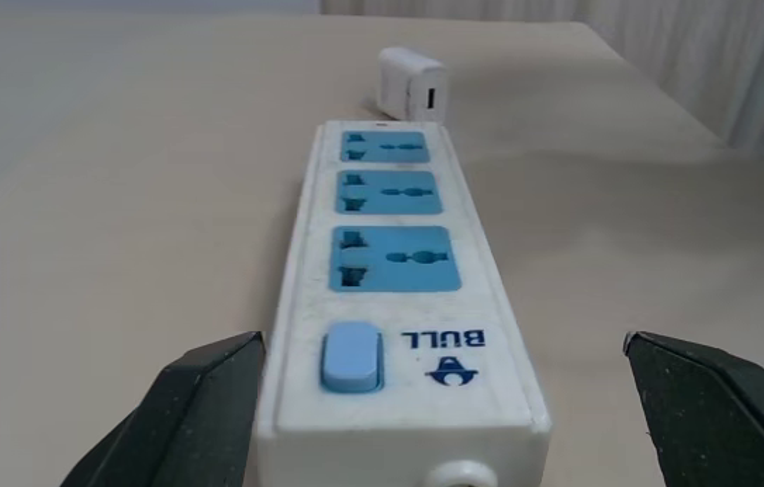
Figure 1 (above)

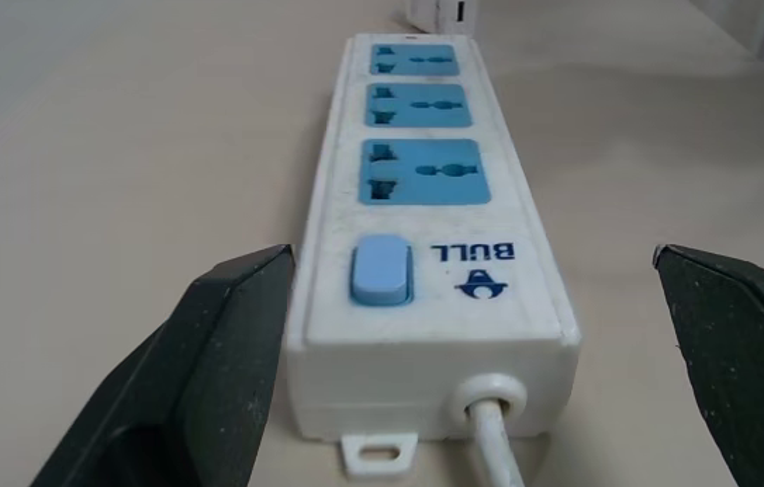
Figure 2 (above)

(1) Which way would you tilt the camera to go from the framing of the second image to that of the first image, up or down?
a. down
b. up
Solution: b
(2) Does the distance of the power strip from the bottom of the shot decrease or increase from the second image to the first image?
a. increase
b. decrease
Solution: b
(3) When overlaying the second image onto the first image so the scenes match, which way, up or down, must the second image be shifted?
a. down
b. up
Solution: a
